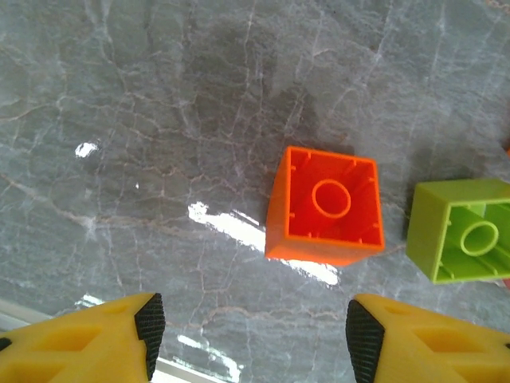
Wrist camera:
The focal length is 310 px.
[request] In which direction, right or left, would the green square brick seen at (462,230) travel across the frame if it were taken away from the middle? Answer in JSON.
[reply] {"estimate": "right"}
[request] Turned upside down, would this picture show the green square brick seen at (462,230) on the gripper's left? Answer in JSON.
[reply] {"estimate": "yes"}
